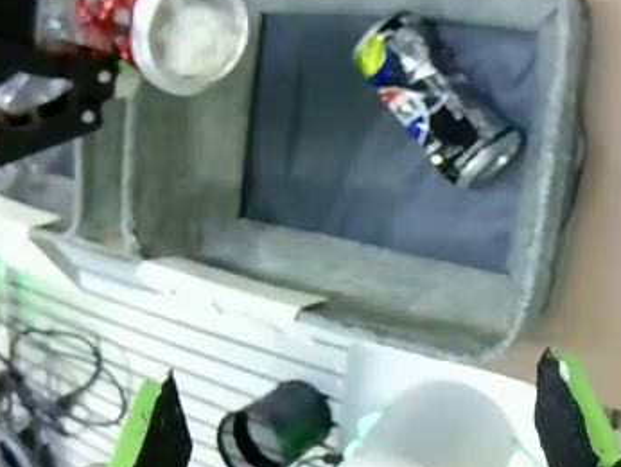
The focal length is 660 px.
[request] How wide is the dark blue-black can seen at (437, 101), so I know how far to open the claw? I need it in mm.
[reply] 51 mm
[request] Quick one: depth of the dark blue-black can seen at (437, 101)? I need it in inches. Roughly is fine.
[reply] 15 in
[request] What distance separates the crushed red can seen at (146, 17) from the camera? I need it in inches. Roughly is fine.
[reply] 9 in
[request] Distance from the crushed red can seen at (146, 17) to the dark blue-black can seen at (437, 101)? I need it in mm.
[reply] 212 mm
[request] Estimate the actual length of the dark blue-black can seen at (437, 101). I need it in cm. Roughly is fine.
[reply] 12 cm
